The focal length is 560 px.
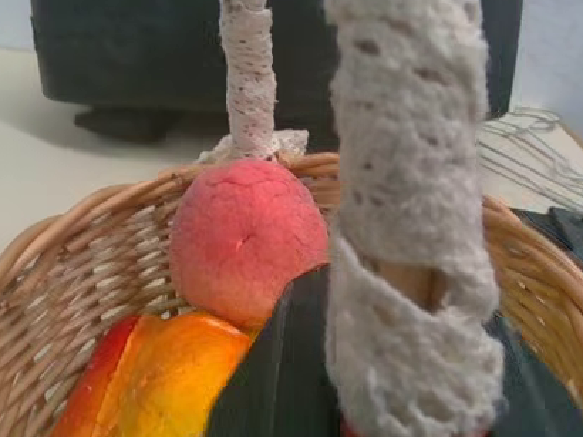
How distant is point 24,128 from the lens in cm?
50.6

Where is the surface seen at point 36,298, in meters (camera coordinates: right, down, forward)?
(-0.086, 0.027, 0.195)

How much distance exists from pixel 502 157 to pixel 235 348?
45.5 centimetres

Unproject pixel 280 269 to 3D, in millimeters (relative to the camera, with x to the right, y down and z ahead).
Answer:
(-3, 16, 172)

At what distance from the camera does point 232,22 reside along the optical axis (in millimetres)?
178

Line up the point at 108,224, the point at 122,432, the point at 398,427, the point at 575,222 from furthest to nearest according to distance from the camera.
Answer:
1. the point at 575,222
2. the point at 108,224
3. the point at 122,432
4. the point at 398,427

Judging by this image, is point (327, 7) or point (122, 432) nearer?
point (327, 7)

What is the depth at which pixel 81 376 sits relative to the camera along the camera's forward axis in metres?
0.189

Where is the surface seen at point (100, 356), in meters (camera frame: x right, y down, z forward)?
(-0.063, 0.046, 0.188)

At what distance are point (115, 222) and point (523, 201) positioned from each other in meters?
0.349

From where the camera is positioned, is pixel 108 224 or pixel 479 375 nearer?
pixel 479 375

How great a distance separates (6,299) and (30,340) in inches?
0.68

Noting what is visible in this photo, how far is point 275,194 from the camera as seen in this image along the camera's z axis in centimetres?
17.8

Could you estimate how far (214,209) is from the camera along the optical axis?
17.6 centimetres

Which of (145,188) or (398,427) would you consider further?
(145,188)

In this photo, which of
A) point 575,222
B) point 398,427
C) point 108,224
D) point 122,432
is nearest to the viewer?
point 398,427

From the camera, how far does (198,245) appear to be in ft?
0.577

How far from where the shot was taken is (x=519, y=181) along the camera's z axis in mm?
493

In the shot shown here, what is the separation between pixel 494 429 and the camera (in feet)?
0.191

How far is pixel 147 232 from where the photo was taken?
234 mm

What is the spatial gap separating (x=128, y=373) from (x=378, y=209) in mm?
140

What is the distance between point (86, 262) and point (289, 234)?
9.0cm

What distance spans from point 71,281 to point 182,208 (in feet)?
0.190
